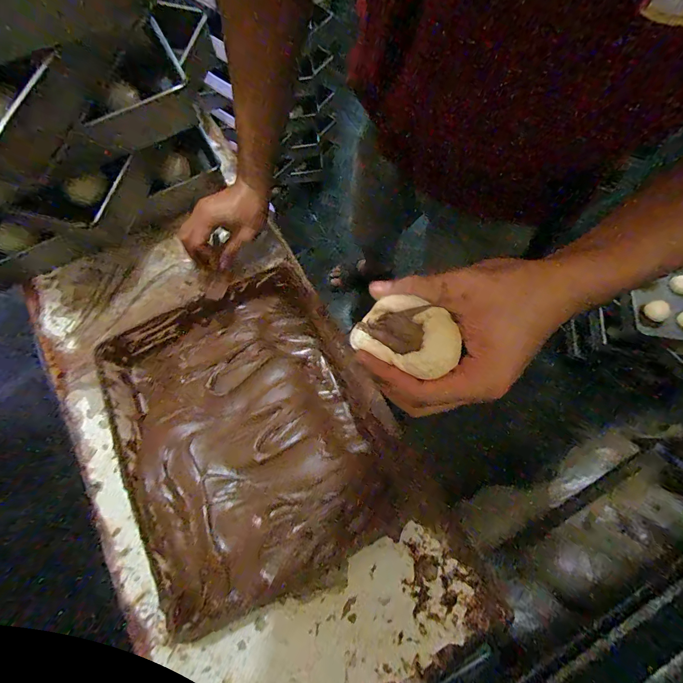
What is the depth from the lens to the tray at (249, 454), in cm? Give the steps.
Edge pixels: (190, 302), (314, 590)
Physical size parallel to the image plane ≈ 40.3 cm
Size in the image = √((314 − 190)² + (590 − 302)²) = 314 px
Focal length ≈ 350 px
Distance = focal length × physical size / size in the image = 350 × 40.3 / 314 = 44.9 cm
